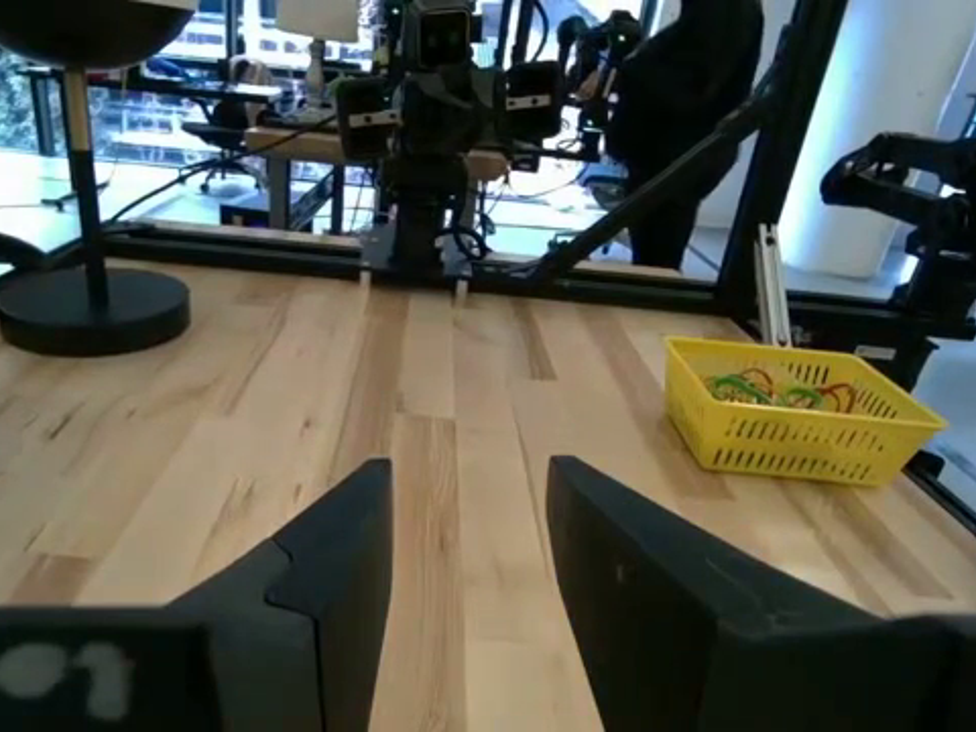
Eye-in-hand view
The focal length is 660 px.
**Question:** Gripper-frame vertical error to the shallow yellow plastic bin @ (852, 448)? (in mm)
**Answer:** It's 134 millimeters down.

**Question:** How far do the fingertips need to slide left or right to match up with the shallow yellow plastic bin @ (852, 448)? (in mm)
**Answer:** About 271 millimeters right.

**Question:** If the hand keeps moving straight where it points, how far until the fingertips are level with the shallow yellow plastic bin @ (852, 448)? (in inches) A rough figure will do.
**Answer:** 11 inches in the pointing direction.

